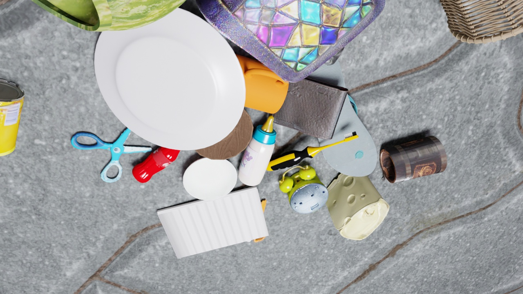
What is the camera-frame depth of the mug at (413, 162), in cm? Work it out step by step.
Edge pixels: (381, 166), (445, 152)
Real size across the line of sight ~ 14.1 cm
Apparent size = sqrt((445 - 381)**2 + (166 - 152)**2) = 66 px
Focal length ~ 370 px
Distance from the camera = focal length * real size / apparent size = 370 * 14.1 / 66 = 79.0 cm
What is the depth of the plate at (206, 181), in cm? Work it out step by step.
Edge pixels: (182, 178), (237, 178)
Real size across the line of sight ~ 10.7 cm
Apparent size = 237 - 182 = 55 px
Distance from the camera = focal length * real size / apparent size = 370 * 10.7 / 55 = 72.0 cm
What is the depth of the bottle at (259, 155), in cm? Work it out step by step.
Edge pixels: (273, 116), (245, 185)
Real size across the line of sight ~ 14.0 cm
Apparent size = sqrt((273 - 245)**2 + (185 - 116)**2) = 74 px
Distance from the camera = focal length * real size / apparent size = 370 * 14.0 / 74 = 70.0 cm
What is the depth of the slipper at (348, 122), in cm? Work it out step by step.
Edge pixels: (314, 71), (360, 176)
Real size across the line of sight ~ 22.0 cm
Apparent size = sqrt((360 - 314)**2 + (176 - 71)**2) = 115 px
Distance from the camera = focal length * real size / apparent size = 370 * 22.0 / 115 = 70.8 cm
